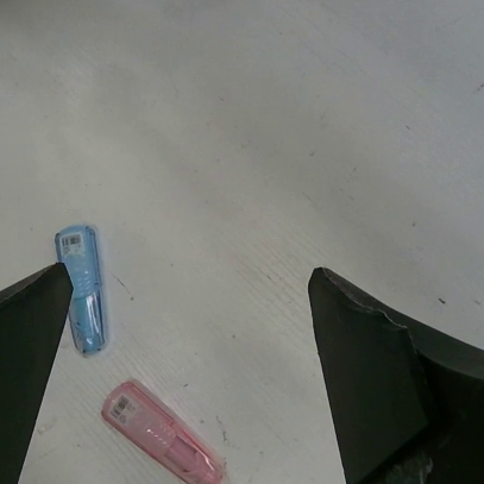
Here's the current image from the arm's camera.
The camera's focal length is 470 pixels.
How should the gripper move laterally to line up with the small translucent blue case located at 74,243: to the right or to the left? left
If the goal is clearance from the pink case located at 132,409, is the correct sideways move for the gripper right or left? right
